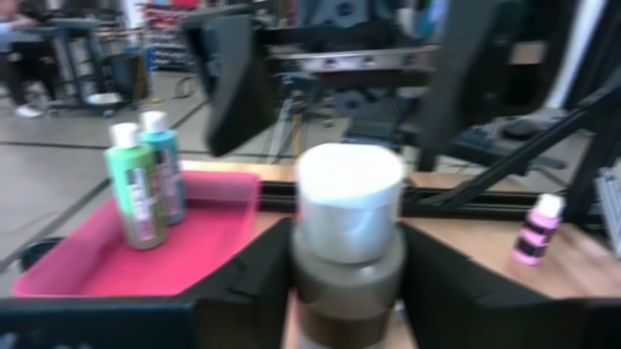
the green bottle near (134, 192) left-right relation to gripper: left
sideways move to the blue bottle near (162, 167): 8.4 in to the left
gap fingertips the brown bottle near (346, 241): 1.4 in
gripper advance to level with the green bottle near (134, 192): 9.8 in
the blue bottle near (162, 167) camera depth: 16.5 in
